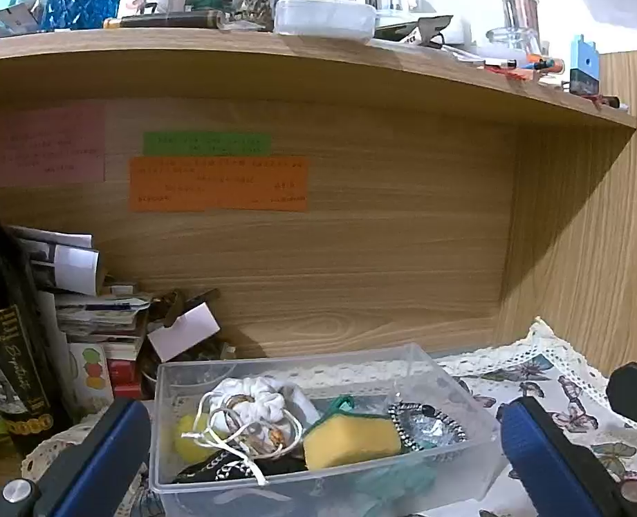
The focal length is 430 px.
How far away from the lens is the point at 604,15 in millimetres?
417

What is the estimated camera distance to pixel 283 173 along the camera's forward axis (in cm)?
48.8

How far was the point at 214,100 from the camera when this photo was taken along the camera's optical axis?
0.443 metres

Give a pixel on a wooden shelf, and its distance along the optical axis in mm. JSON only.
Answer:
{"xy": [258, 62], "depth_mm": 275}

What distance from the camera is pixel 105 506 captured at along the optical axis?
0.240ft

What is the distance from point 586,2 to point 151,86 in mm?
586

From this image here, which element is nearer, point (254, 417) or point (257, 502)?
point (257, 502)

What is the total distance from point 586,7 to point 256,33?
0.517 meters

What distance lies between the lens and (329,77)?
1.056 feet

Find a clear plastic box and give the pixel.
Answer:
(465, 484)

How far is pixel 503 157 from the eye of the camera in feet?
1.870

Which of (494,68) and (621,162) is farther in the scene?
(621,162)

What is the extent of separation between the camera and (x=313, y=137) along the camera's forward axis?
48.8 cm

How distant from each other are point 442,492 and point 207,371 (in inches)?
9.08

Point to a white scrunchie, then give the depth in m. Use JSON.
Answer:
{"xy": [251, 397], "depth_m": 0.280}

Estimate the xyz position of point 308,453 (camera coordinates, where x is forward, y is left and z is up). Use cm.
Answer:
(26.1, 0.7, -12.9)

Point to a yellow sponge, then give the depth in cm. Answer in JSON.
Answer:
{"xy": [351, 440], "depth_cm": 25.2}

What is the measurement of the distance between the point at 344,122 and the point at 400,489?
0.399 m

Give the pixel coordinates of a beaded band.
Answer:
(427, 428)

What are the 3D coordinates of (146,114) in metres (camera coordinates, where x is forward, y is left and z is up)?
(0.424, 0.189, 0.161)

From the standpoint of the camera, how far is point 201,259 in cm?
48.2

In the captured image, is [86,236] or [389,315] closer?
[86,236]
